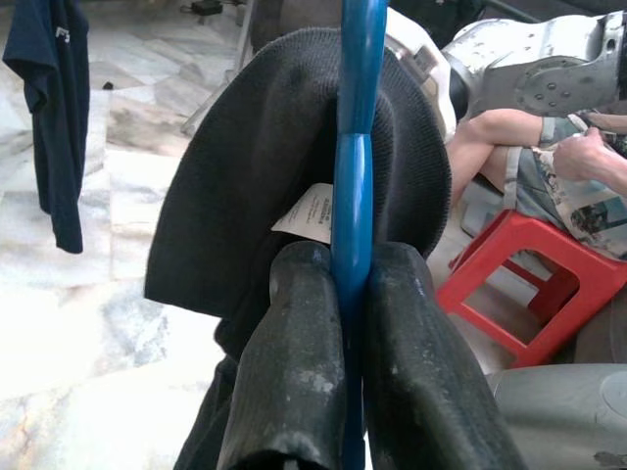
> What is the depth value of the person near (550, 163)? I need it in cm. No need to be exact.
Its depth is about 87 cm.
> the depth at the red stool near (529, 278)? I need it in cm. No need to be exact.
I'd estimate 134 cm.
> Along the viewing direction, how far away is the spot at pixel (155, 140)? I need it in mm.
Around 1368 mm.
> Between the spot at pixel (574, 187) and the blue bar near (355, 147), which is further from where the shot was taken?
The spot at pixel (574, 187), by depth.
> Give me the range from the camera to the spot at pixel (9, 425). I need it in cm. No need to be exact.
About 73 cm.
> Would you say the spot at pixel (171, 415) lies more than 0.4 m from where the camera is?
Yes
